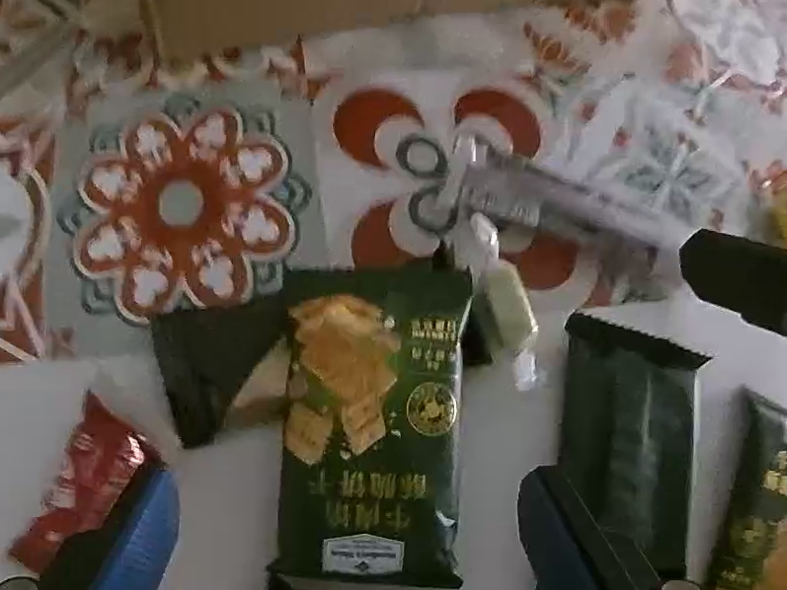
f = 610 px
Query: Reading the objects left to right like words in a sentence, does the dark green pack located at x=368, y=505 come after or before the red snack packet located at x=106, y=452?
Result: after
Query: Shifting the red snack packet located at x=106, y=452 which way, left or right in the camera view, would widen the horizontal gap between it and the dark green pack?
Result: left
